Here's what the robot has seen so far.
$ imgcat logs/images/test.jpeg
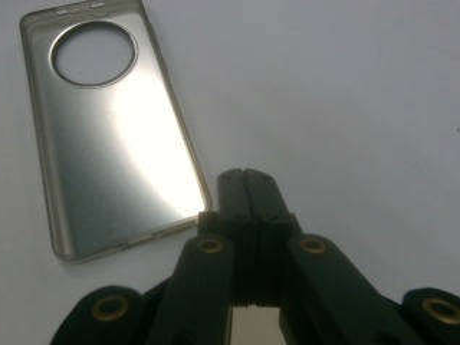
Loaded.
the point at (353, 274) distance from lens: 64 mm
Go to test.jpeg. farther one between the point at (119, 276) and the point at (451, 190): the point at (451, 190)
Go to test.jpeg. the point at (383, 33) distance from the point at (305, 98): 82 mm
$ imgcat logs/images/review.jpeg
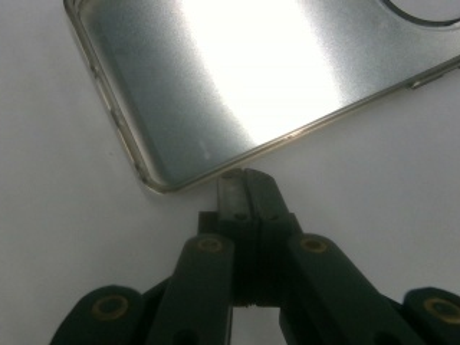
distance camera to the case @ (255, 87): 114 mm
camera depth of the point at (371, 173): 117 mm
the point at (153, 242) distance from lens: 109 mm
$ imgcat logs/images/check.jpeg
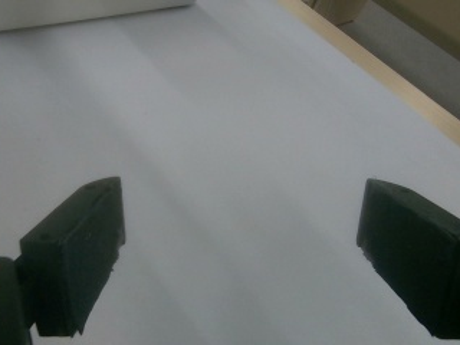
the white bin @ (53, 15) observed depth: 269 mm
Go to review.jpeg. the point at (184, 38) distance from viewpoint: 112 mm
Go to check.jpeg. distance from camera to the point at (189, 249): 195 mm
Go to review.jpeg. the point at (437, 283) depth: 117 mm
